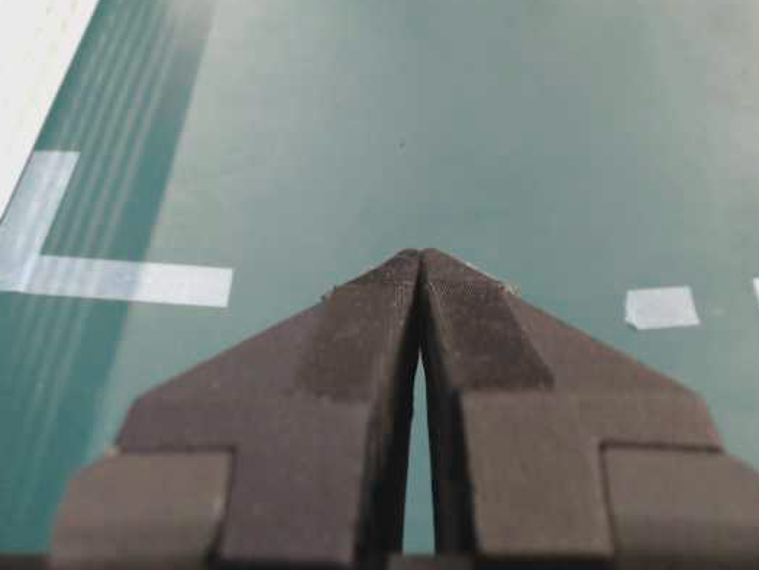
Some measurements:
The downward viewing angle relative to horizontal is 50 degrees.
